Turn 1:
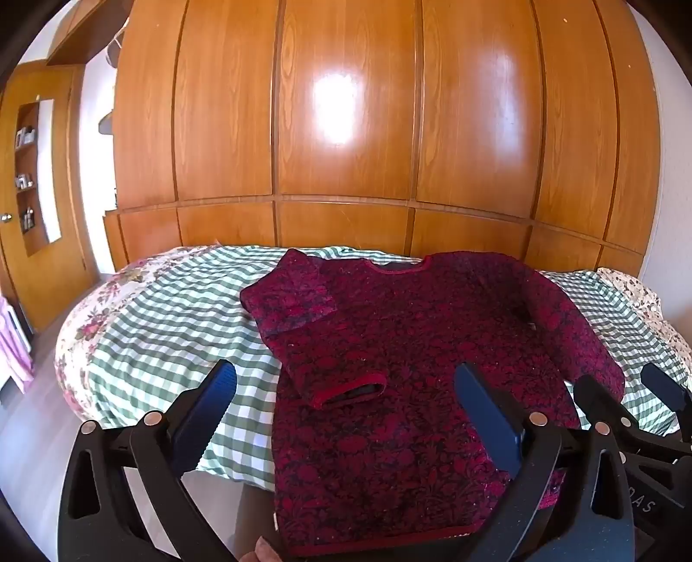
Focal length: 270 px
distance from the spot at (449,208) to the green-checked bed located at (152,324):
76.9 cm
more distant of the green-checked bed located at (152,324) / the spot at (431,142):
the spot at (431,142)
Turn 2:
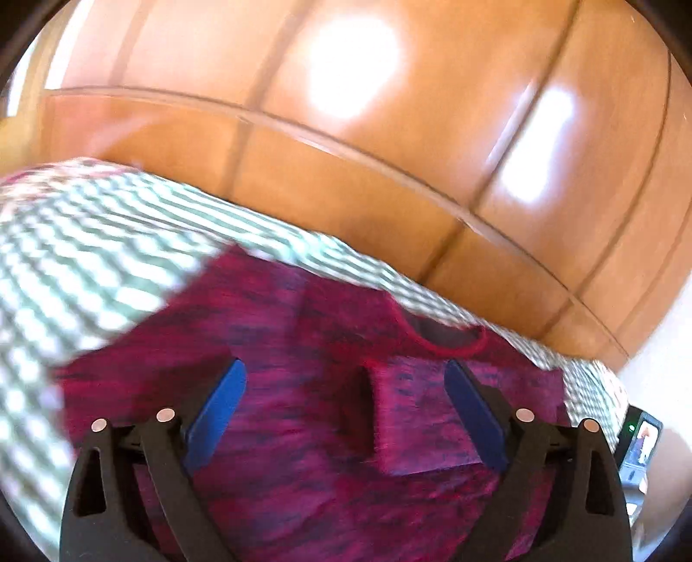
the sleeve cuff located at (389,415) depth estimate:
18.0 cm
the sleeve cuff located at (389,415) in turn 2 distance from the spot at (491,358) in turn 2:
21.4 cm
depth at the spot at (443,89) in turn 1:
53.3 cm
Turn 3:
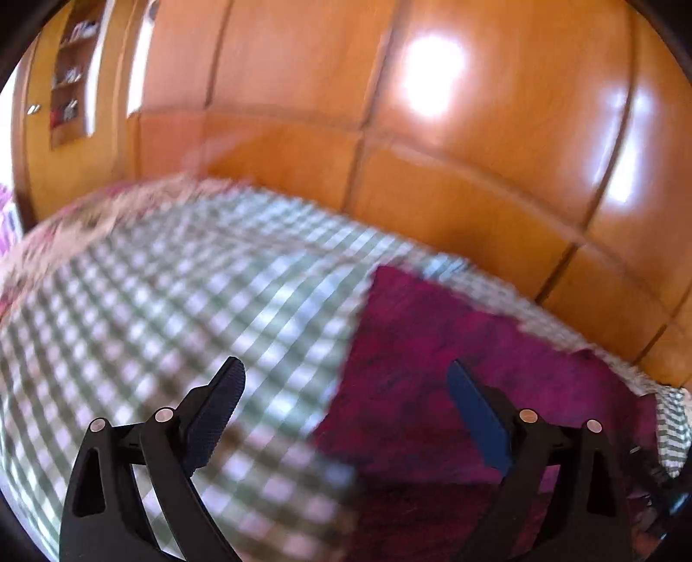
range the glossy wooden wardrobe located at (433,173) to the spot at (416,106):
10.4 cm
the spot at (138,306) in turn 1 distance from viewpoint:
40.7 cm
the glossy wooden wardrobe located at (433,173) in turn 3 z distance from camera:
34.9 cm
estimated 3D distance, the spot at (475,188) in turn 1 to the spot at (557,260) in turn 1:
42.6 cm
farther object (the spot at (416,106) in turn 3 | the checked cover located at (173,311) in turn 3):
the spot at (416,106) in turn 3
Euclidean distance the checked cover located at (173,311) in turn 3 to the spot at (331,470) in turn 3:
19.4 cm
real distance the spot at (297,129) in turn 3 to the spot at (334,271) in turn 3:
25.5 cm
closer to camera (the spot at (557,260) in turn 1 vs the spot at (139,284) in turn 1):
the spot at (139,284) in turn 1
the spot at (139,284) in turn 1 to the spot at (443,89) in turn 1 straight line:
90.1 cm
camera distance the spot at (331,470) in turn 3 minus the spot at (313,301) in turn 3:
-11.8 cm
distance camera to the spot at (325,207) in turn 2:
41.9 cm
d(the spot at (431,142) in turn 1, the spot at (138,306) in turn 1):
79.7 cm
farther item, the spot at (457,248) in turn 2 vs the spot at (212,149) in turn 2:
the spot at (457,248) in turn 2
